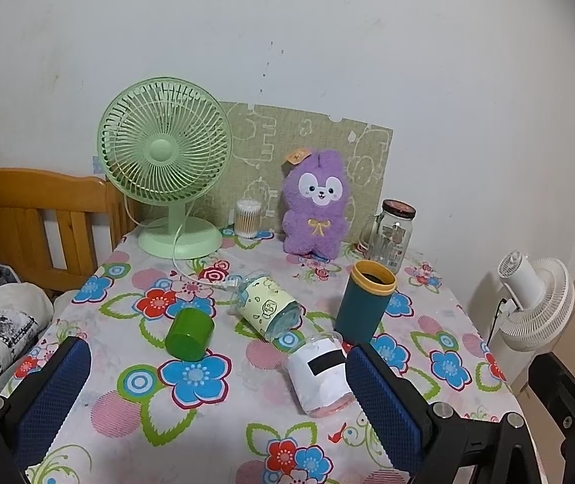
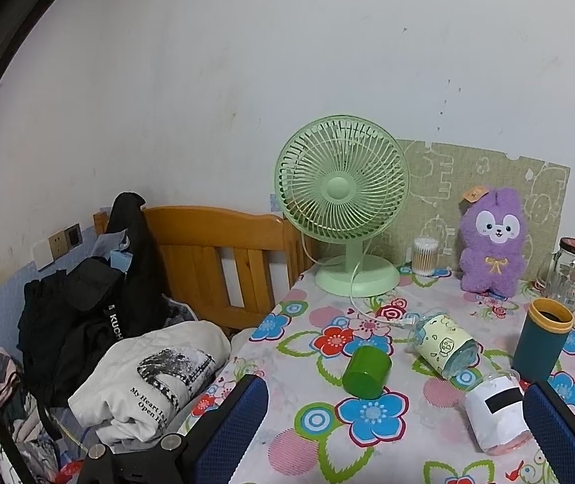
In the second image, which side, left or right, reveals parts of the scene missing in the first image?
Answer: Left
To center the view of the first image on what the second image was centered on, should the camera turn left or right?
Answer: Left
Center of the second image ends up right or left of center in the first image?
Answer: Left
